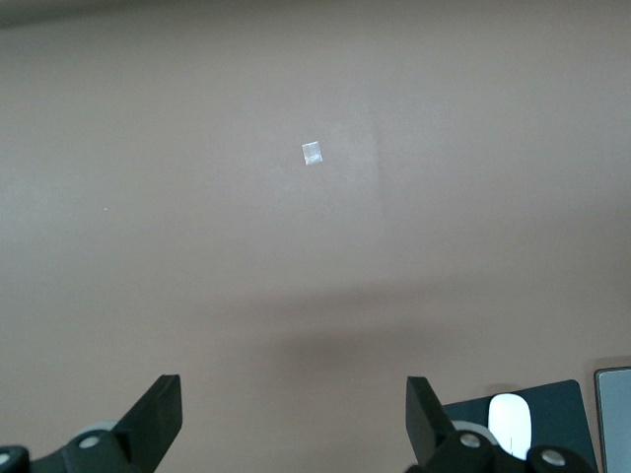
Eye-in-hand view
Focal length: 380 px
Distance of point (166, 386) from the lens in inches? Tell me briefly.

Looks like 5.4 inches.

Calculate the distance from point (424, 152) to point (397, 246). Measure in inches. Tell me briefly.

Just about 5.5 inches.

camera to point (397, 246) distance pls
Measure in inches. Tell me briefly.

Point (397, 246) sits about 21.8 inches away.

Estimate how far from the lens point (410, 196) is. Measure in inches. Tell me briefly.

Depth: 21.5 inches.

